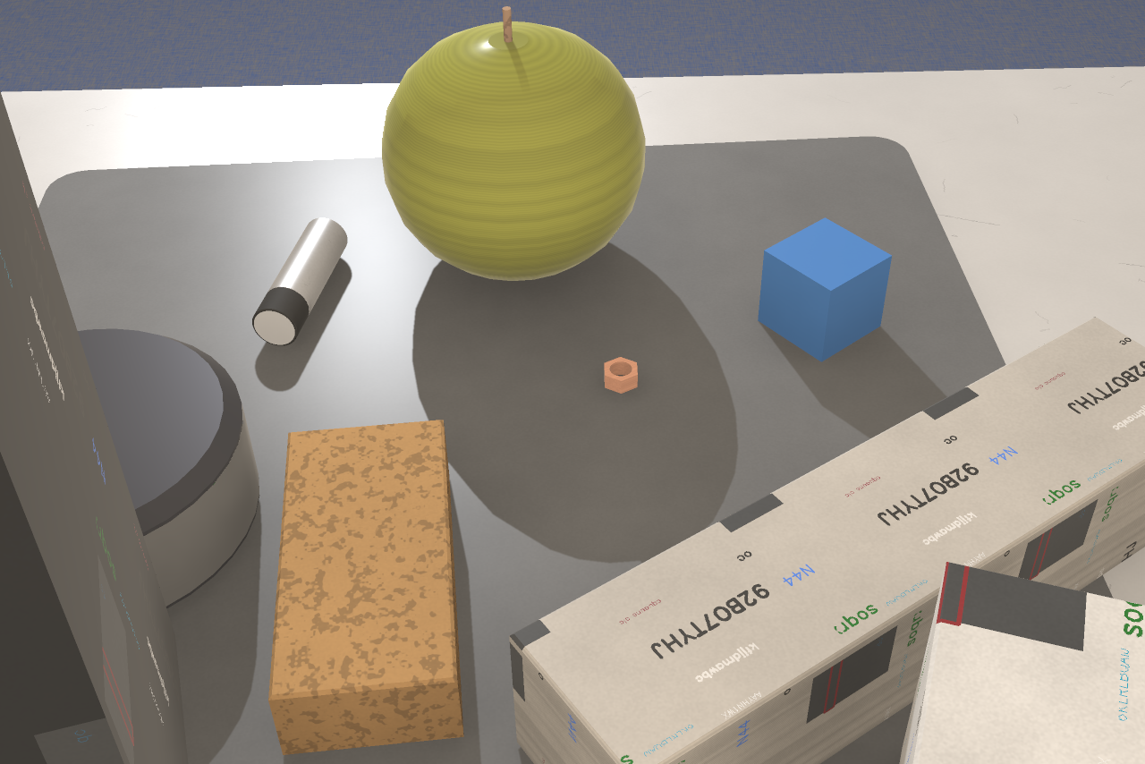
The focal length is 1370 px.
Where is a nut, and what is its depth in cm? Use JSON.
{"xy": [621, 369], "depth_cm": 40.6}
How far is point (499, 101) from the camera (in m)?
0.392
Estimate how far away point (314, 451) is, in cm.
35.3
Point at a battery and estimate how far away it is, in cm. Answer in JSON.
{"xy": [300, 282], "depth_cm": 42.3}
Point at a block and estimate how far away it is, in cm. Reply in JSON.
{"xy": [823, 288], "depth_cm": 39.5}
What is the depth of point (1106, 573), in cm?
34.7
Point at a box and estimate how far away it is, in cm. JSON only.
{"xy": [366, 591], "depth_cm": 31.7}
